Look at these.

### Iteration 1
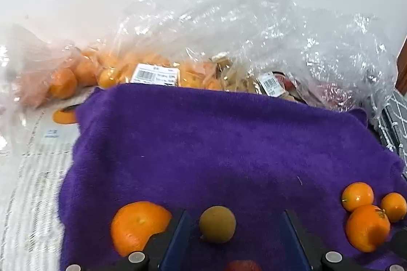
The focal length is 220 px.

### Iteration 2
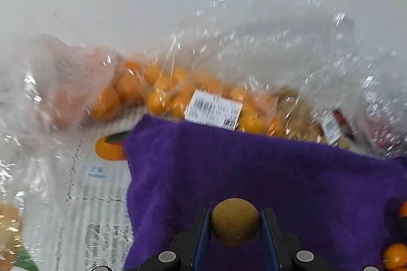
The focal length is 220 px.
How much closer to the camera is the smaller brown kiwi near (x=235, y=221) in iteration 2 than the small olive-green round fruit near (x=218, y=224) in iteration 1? 3.0 centimeters
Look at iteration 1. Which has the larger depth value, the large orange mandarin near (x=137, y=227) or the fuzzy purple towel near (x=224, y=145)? the fuzzy purple towel
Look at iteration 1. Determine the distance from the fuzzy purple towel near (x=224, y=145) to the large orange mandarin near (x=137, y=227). 13.1 centimeters
